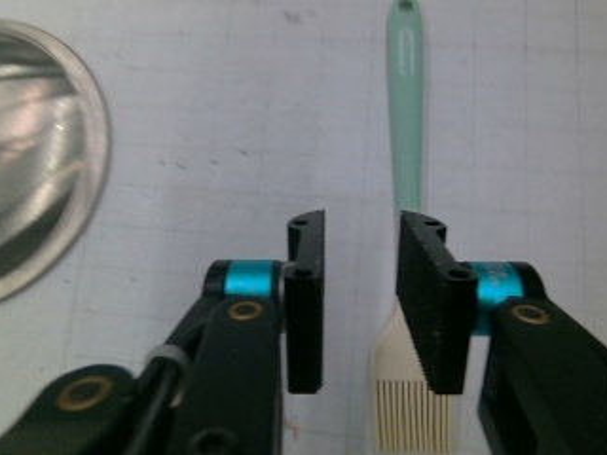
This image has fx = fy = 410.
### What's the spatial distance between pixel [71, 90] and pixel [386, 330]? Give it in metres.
0.186 metres

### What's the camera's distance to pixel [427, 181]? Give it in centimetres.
18.2 centimetres

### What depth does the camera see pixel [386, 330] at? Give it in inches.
6.8 inches

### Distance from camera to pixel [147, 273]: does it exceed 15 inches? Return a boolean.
False

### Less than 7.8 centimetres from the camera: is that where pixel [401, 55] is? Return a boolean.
False

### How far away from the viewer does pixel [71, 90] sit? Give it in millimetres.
203 millimetres

